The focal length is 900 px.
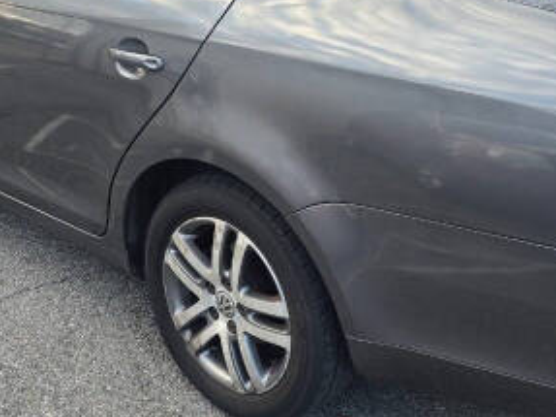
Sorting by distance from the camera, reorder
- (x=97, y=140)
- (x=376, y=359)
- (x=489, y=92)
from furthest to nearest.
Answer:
1. (x=97, y=140)
2. (x=376, y=359)
3. (x=489, y=92)

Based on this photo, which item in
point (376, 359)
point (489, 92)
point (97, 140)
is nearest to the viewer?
point (489, 92)

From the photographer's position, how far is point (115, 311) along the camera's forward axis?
313cm

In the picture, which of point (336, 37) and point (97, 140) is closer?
point (336, 37)

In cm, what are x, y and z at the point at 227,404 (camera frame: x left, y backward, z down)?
(14, -255, 54)

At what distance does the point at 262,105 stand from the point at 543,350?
2.70ft

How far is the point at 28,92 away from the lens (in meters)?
2.79

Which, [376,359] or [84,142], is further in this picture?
[84,142]

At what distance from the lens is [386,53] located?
1.93 meters

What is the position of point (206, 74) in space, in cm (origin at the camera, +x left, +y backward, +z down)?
(18, -222, -33)

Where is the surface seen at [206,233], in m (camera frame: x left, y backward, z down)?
(0.20, -2.48, 0.07)

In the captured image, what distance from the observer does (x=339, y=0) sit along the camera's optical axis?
6.79 feet

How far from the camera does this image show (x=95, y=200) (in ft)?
8.92

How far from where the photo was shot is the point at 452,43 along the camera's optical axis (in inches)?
73.8

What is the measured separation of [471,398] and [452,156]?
59 cm

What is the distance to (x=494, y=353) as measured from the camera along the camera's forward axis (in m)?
1.92

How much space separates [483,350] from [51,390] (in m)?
1.37

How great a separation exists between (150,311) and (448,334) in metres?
1.42

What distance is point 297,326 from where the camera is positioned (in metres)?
2.24

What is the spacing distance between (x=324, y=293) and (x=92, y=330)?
112 centimetres

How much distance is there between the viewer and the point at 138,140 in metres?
2.43

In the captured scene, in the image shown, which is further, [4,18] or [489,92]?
[4,18]

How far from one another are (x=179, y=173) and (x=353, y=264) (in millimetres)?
654
